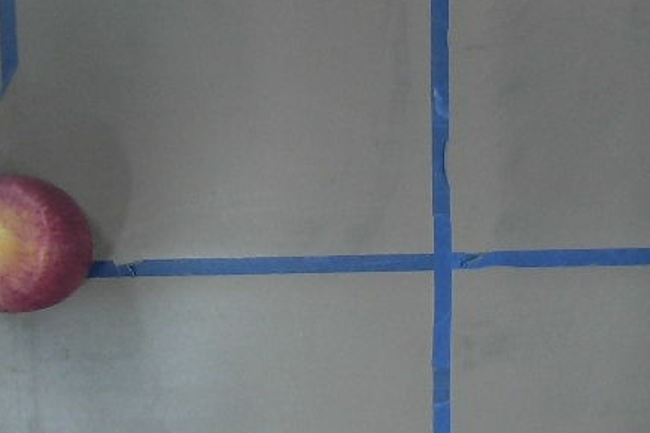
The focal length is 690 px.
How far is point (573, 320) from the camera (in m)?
0.401
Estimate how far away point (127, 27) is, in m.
0.385
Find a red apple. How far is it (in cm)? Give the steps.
Pixel: (8, 239)
Edges: (8, 175), (8, 311)
Apparent span = 311 - 175 = 136 px
Physical span: about 6.7 cm
Distance from the camera = focal length * physical span / apparent span = 690 * 6.7 / 136 = 34.0 cm
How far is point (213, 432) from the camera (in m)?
0.412
